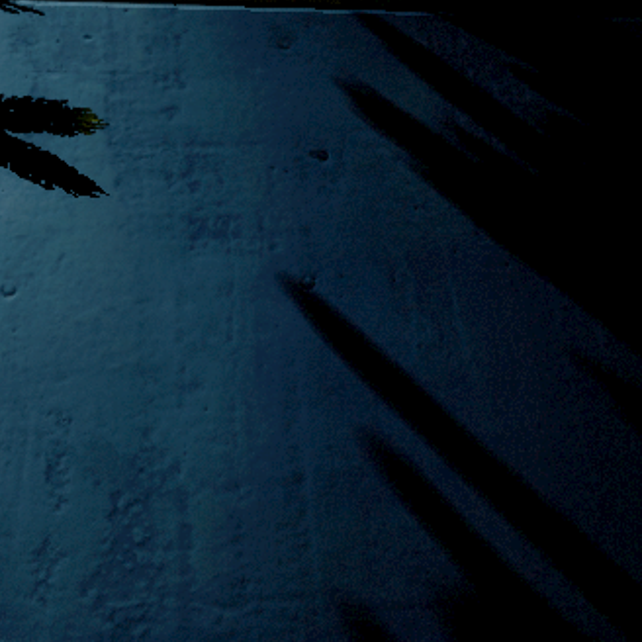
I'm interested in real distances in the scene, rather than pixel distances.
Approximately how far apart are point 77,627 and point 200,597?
0.30m

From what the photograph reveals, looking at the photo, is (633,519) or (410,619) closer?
(410,619)

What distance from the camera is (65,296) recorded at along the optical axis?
181 centimetres

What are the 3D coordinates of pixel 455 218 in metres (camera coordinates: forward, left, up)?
(2.12, -0.43, 0.32)

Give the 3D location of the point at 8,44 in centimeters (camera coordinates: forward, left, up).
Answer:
(222, 105, 91)

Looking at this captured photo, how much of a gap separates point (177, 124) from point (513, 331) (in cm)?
127

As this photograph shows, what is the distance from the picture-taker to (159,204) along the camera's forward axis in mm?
1998

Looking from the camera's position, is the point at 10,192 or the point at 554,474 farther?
the point at 10,192

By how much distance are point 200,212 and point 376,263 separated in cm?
57

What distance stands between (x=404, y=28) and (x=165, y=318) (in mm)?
1445

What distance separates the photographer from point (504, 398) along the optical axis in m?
1.84

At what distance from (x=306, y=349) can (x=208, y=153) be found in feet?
2.46

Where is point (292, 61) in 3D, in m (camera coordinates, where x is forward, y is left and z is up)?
(2.34, 0.10, 0.88)

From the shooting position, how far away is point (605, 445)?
181cm

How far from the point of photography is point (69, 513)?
1.52m

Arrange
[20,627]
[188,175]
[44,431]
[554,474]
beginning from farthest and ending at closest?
[188,175]
[554,474]
[44,431]
[20,627]

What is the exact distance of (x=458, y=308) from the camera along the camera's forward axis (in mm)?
1962

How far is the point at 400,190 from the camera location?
214cm

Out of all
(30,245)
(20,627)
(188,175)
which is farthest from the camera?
(188,175)

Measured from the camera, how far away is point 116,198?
1988 millimetres

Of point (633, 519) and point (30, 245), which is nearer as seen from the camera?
point (633, 519)

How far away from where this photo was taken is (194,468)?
1621 mm

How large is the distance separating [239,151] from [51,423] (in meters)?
1.06
